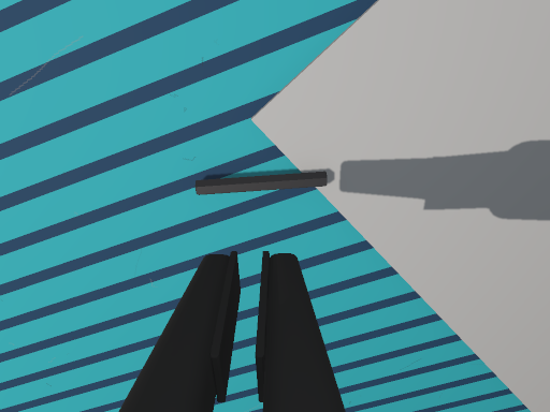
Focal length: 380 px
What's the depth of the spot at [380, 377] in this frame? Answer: Approx. 24.5 centimeters.
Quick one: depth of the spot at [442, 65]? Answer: Approx. 15.3 centimeters.
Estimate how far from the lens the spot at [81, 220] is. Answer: Approx. 18.5 centimeters.
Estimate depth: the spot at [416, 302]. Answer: Approx. 21.6 centimeters.
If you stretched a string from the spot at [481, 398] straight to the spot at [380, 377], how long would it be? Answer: Approx. 7.6 centimeters.
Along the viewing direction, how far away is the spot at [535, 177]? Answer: Approx. 17.8 centimeters.
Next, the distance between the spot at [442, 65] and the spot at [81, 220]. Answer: Approx. 17.7 centimeters.
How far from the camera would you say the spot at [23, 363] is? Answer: Approx. 23.1 centimeters.
